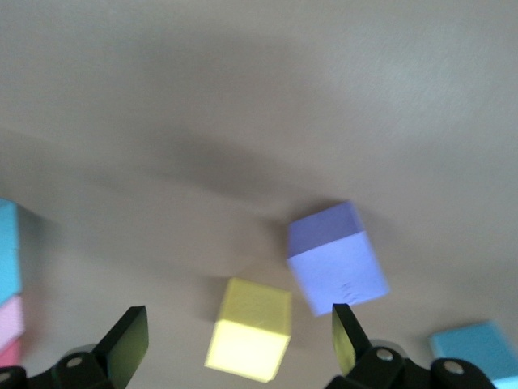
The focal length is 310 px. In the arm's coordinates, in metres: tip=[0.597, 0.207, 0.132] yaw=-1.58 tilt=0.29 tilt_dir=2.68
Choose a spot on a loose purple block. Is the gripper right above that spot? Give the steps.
Loose purple block: pixel (336, 256)
Going straight down, the gripper lands at: (266, 207)
Gap right in the image ≈ 0.058 m
Gap up in the image ≈ -0.012 m
Image right, in the arm's axes = (cos(yaw), sin(yaw)) = (cos(-1.58), sin(-1.58)) = (-0.009, -1.000)
Image up, in the arm's axes = (-sin(yaw), cos(yaw)) = (1.000, -0.009)
Move = gap right · image right + gap up · image up = 0.058 · (-0.009, -1.000) + (-0.012) · (1.000, -0.009) = (-0.013, -0.058) m
Goal = tip + move = (0.597, 0.207) + (-0.013, -0.058) = (0.584, 0.149) m
Distance to move = √((-0.013)² + (-0.058)²) = 0.059 m
Lined up (within 0.02 m)? 0.059 ≥ 0.02, so no
